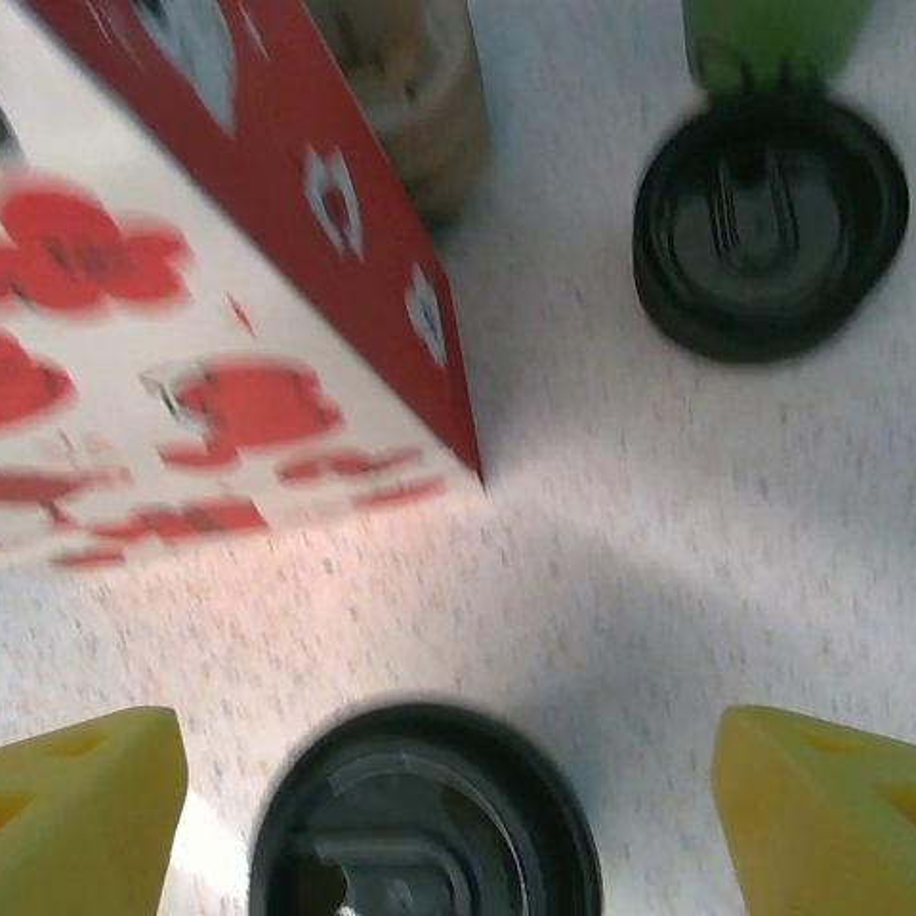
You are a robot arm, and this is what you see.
Question: If the gripper must move toward the black lid at [770, 224], should it shift right or left in the camera image?
Answer: right

Question: If the hand sits mid-frame, which side of it, left or right, has less room to spare because of the cardboard box at [138, 315]?
Answer: left

